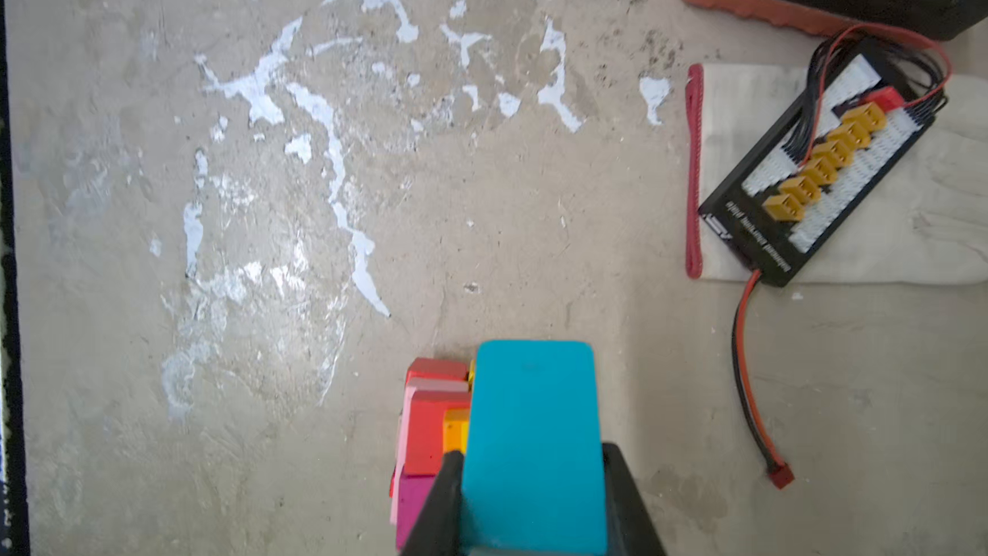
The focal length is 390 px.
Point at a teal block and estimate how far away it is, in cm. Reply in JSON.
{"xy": [534, 521], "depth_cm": 7.4}
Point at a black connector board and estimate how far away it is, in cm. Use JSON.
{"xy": [772, 246], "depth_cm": 23.9}
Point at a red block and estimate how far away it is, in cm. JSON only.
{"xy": [432, 405], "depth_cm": 16.6}
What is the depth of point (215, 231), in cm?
22.5
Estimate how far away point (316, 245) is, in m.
0.231
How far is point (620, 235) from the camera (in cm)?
25.3
